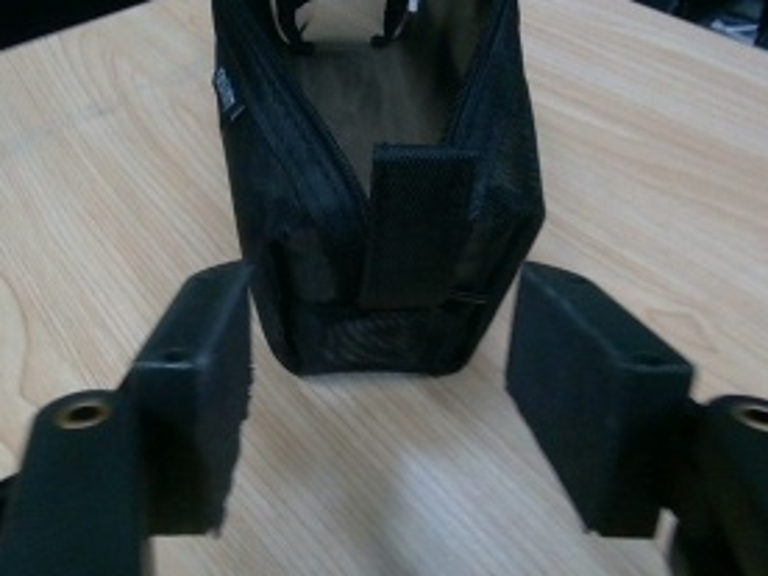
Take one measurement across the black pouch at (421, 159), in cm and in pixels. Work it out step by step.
Actual size ≈ 7.0 cm
Endpoints: (229, 165), (535, 156)
Apparent size = sqrt((535 - 229)^2 + (165 - 156)^2) = 306 px
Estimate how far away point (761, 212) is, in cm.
22.0
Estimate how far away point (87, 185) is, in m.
0.23
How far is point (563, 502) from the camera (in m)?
0.15
